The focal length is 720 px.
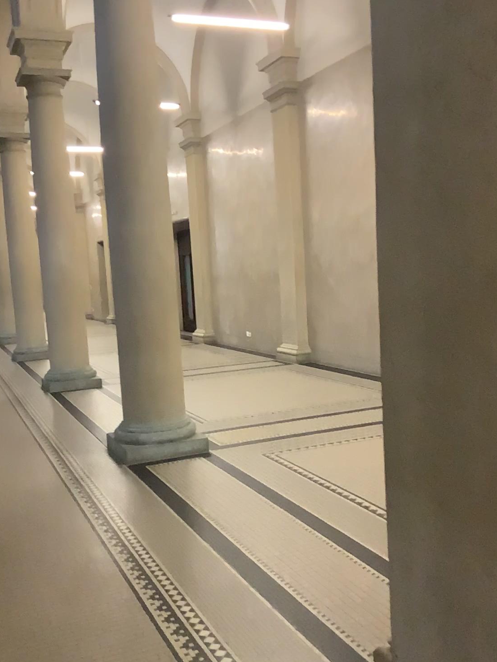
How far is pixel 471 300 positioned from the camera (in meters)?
1.73

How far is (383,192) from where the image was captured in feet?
6.62

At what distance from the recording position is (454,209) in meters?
1.76

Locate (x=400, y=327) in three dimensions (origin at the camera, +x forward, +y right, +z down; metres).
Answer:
(2.01, 0.42, -0.01)

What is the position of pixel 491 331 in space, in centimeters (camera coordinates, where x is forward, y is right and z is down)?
(166, 56, 0)

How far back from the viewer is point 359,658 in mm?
2757

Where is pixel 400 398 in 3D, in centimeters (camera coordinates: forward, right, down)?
(202, 43, 19)

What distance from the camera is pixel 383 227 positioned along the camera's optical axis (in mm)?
2024

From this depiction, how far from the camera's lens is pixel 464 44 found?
167cm

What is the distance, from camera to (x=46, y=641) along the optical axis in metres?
3.00

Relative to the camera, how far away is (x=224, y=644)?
2.90 metres

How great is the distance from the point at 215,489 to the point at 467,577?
3.14m

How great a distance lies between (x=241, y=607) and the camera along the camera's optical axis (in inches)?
127

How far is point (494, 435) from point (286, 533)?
2.56 meters

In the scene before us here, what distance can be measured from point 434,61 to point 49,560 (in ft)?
10.5
